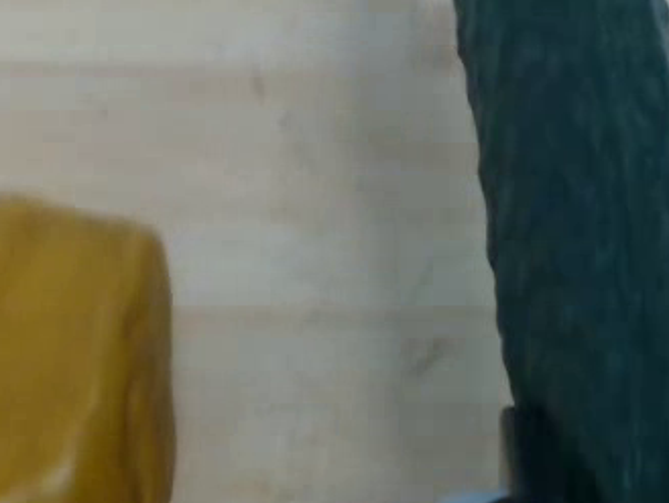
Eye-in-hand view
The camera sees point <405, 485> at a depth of 277 millimeters.
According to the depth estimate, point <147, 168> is 327 millimeters from the camera.
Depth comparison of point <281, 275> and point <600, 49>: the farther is point <281, 275>.
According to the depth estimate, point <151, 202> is 321 millimeters from the camera.
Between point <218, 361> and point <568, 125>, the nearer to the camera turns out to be point <568, 125>.
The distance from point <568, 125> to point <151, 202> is 159 millimeters.
